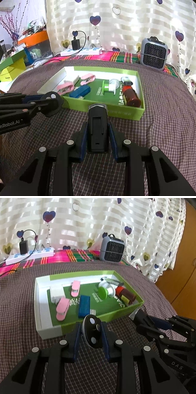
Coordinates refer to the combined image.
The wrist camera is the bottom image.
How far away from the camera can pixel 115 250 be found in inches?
15.29

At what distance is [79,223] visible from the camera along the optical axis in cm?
37.2

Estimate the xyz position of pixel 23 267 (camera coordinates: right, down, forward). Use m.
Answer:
(-0.287, -0.118, 0.262)

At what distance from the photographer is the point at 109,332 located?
0.094m

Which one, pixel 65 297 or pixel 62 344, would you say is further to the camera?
pixel 65 297

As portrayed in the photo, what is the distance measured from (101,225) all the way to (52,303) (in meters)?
0.493

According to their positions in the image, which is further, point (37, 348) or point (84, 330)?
point (84, 330)

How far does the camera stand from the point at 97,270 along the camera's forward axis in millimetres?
352

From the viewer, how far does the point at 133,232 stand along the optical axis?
19.94 inches

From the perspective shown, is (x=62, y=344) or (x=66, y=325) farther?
(x=66, y=325)

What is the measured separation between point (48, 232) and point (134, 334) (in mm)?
553

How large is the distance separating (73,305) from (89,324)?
100 millimetres

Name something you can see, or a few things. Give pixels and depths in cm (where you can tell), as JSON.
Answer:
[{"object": "green-capped spool", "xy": [103, 292], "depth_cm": 22.2}, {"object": "grey grille-fronted heater", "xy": [111, 248], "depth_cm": 37.7}, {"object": "open green cardboard box", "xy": [126, 312], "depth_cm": 20.4}, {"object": "checked maroon cloth", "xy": [0, 333]}, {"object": "white power strip", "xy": [35, 256], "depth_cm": 32.4}, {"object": "heart-printed curtain", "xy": [90, 220], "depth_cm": 38.1}]

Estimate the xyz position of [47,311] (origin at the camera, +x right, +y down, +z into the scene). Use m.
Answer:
(-0.103, 0.032, 0.168)

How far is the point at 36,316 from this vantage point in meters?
0.123

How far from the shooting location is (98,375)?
110 millimetres

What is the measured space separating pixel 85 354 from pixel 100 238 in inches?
22.13

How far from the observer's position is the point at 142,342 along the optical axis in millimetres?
172
